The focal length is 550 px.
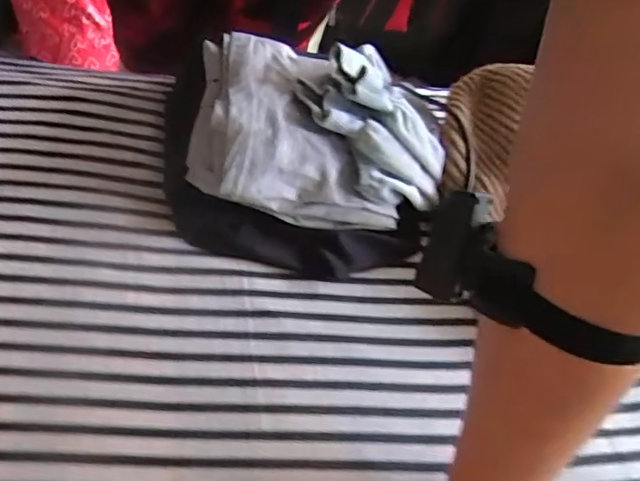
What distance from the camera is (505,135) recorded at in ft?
1.744

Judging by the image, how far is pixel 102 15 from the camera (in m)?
1.097

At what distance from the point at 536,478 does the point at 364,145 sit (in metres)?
0.283

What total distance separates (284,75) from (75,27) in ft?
2.677

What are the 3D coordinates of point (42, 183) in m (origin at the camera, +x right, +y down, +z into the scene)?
(-0.262, -0.054, 0.485)

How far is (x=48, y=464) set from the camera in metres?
0.377

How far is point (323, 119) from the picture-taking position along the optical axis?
1.547 feet

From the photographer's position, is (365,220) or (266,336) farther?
(365,220)

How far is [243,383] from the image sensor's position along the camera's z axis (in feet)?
1.395

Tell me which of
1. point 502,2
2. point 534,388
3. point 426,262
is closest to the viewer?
point 534,388

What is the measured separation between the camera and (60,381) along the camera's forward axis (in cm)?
39.5

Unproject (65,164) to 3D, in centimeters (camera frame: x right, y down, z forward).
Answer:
(-24.5, -7.4, 49.9)

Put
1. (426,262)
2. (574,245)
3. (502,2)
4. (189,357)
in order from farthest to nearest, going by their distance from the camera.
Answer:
(502,2), (189,357), (426,262), (574,245)

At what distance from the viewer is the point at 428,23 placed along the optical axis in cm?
130.3

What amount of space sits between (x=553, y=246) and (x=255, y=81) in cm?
30.4

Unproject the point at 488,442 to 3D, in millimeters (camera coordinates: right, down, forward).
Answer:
(92, 112, 326)

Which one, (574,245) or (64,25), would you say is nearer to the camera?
(574,245)

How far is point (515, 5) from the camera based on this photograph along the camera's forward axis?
1.247m

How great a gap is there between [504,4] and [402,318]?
1.049 meters

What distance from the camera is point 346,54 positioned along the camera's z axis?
49.3 cm

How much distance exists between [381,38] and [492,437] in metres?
1.183

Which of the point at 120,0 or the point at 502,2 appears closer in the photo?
the point at 120,0

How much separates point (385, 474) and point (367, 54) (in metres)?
0.365
